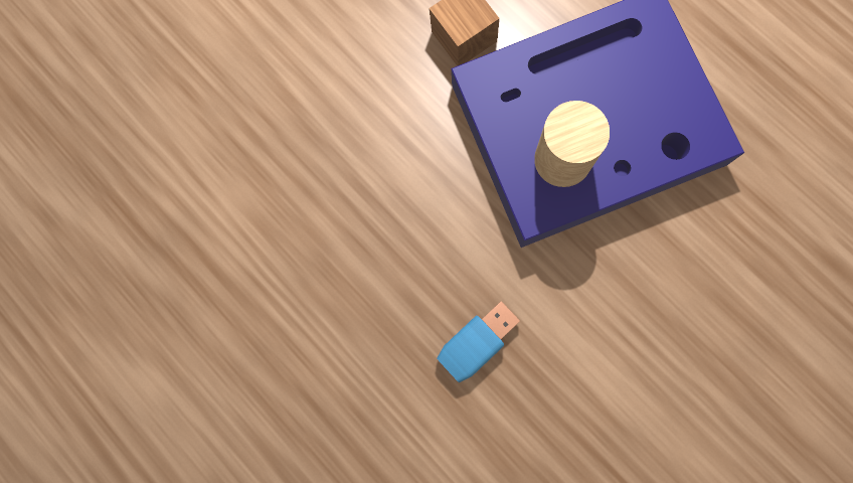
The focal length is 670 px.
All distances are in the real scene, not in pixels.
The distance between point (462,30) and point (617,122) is 8.0cm.
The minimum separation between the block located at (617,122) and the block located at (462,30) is 0.7cm.
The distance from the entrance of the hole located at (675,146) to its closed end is 1.7cm.
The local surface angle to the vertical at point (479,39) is 0 deg.
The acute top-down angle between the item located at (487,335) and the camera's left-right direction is 43 deg.
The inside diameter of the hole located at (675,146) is 1.2cm.
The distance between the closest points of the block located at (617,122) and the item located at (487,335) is 2.7cm.
